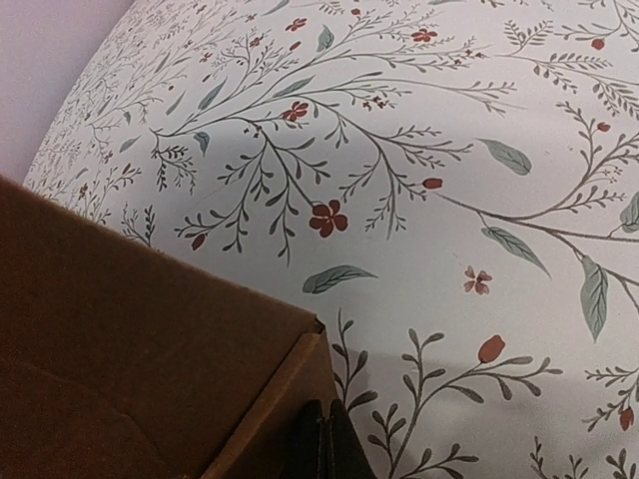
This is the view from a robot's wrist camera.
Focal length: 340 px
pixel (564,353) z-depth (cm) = 9.3
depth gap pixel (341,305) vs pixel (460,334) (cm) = 2.3
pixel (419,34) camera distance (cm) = 16.9
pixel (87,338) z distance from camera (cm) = 4.1
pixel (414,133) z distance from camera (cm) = 14.8
